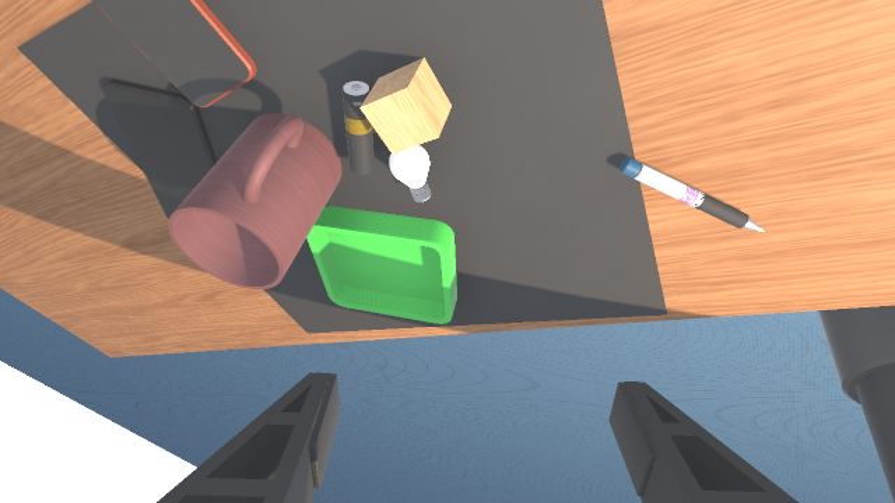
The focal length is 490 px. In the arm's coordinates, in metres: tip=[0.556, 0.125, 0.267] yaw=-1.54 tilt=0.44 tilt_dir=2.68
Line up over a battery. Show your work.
Battery: pixel (358, 127)
Spot straight below the gripper: (556, 18)
Offset right in the picture ≈ -0.114 m
Offset up in the picture ≈ -0.080 m
Picture right, in the arm's axes = (cos(yaw), sin(yaw)) = (cos(-1.54), sin(-1.54)) = (0.031, -1.000)
Picture up, in the arm's axes = (-sin(yaw), cos(yaw)) = (1.000, 0.031)
Move = offset right × picture right + offset up × picture up = -0.114 × (0.031, -1.000) + (-0.080) × (1.000, 0.031) = (-0.084, 0.112) m
Goal = tip + move = (0.556, 0.125) + (-0.084, 0.112) = (0.472, 0.237) m
Length of the move = √((-0.084)² + 0.112²) = 0.140 m
Lined up already (within 0.02 m)? 0.140 ≥ 0.02, so no
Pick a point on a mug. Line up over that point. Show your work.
Mug: pixel (263, 211)
Spot straight below the gripper: (556, 18)
Offset right in the picture ≈ -0.153 m
Offset up in the picture ≈ -0.101 m
Picture right, in the arm's axes = (cos(yaw), sin(yaw)) = (cos(-1.54), sin(-1.54)) = (0.031, -1.000)
Picture up, in the arm's axes = (-sin(yaw), cos(yaw)) = (1.000, 0.031)
Move = offset right × picture right + offset up × picture up = -0.153 × (0.031, -1.000) + (-0.101) × (1.000, 0.031) = (-0.106, 0.150) m
Goal = tip + move = (0.556, 0.125) + (-0.106, 0.150) = (0.450, 0.275) m
Length of the move = √((-0.106)² + 0.150²) = 0.184 m
Lined up already (within 0.02 m)? 0.184 ≥ 0.02, so no
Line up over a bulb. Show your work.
Bulb: pixel (411, 171)
Spot straight below the gripper: (556, 18)
Offset right in the picture ≈ -0.075 m
Offset up in the picture ≈ -0.101 m
Picture right, in the arm's axes = (cos(yaw), sin(yaw)) = (cos(-1.54), sin(-1.54)) = (0.031, -1.000)
Picture up, in the arm's axes = (-sin(yaw), cos(yaw)) = (1.000, 0.031)
Move = offset right × picture right + offset up × picture up = -0.075 × (0.031, -1.000) + (-0.101) × (1.000, 0.031) = (-0.103, 0.072) m
Goal = tip + move = (0.556, 0.125) + (-0.103, 0.072) = (0.453, 0.197) m
Length of the move = √((-0.103)² + 0.072²) = 0.126 m
Lined up already (within 0.02 m)? 0.126 ≥ 0.02, so no
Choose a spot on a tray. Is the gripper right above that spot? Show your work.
Tray: pixel (386, 263)
Spot straight below the gripper: (556, 18)
Offset right in the picture ≈ -0.110 m
Offset up in the picture ≈ -0.237 m
Picture right, in the arm's axes = (cos(yaw), sin(yaw)) = (cos(-1.54), sin(-1.54)) = (0.031, -1.000)
Picture up, in the arm's axes = (-sin(yaw), cos(yaw)) = (1.000, 0.031)
Move = offset right × picture right + offset up × picture up = -0.110 × (0.031, -1.000) + (-0.237) × (1.000, 0.031) = (-0.240, 0.103) m
Goal = tip + move = (0.556, 0.125) + (-0.240, 0.103) = (0.316, 0.228) m
Length of the move = √((-0.240)² + 0.103²) = 0.261 m
Lined up (within 0.02 m)? 0.261 ≥ 0.02, so no
